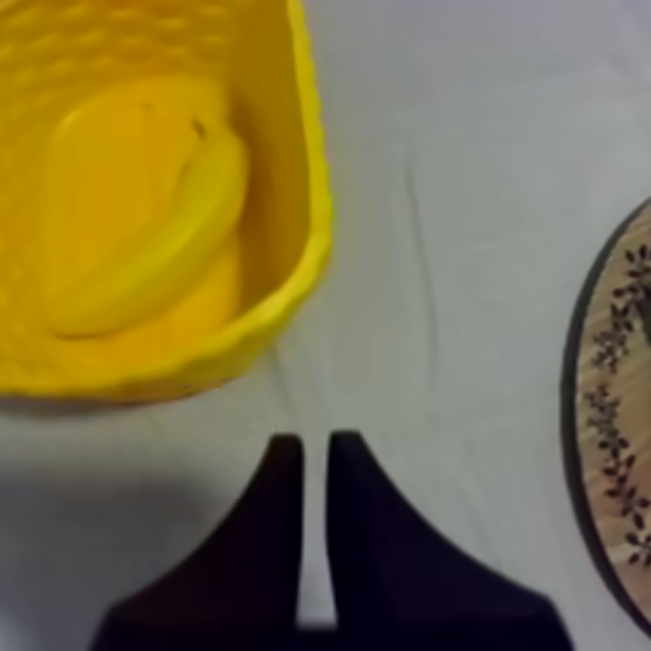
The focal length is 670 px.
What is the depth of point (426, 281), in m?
0.370
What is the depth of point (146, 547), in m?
0.337
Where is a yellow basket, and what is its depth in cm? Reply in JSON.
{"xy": [32, 52], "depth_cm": 33.2}
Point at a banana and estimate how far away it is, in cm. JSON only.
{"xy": [137, 283], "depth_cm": 33.5}
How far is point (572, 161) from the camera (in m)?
0.384
